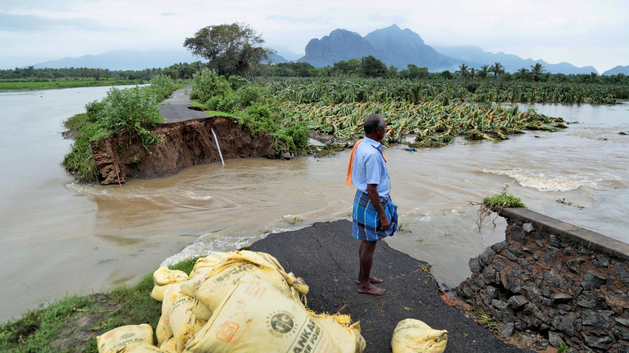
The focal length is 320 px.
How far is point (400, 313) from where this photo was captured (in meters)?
3.24

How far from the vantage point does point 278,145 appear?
11.3 meters

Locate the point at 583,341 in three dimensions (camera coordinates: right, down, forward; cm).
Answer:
(221, 136, 263)

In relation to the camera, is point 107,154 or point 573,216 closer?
point 573,216

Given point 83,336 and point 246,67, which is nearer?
point 83,336

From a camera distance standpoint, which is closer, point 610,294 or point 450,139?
point 610,294

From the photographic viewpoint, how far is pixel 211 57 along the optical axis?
33531mm

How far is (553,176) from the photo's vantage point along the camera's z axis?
9.26 meters

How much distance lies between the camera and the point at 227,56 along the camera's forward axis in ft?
104

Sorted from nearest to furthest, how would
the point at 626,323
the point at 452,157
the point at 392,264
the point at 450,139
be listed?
the point at 626,323, the point at 392,264, the point at 452,157, the point at 450,139

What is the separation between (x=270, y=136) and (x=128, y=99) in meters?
4.47

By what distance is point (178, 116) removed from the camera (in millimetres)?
10430

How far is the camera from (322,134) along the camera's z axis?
613 inches

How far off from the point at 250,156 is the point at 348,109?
9.27 metres

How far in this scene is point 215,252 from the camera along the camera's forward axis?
13.6ft

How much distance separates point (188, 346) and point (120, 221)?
5.26 meters

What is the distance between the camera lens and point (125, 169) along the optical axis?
8531 millimetres

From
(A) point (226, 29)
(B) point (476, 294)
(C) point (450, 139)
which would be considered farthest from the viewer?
(A) point (226, 29)

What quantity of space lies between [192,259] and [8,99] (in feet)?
136

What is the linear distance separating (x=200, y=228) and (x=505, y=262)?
477 centimetres

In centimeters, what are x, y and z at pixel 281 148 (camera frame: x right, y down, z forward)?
(-114, -97, 1118)

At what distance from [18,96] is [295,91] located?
35.0 metres

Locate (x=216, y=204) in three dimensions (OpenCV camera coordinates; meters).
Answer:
(-2.19, 0.62, 7.13)
